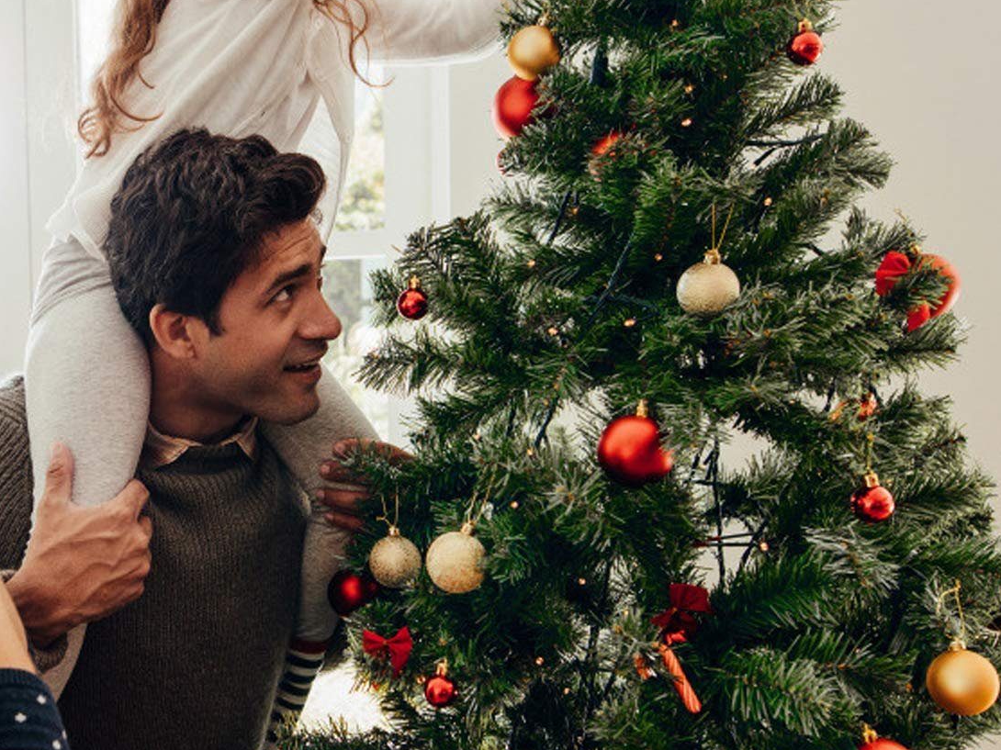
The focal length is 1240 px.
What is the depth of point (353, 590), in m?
1.22
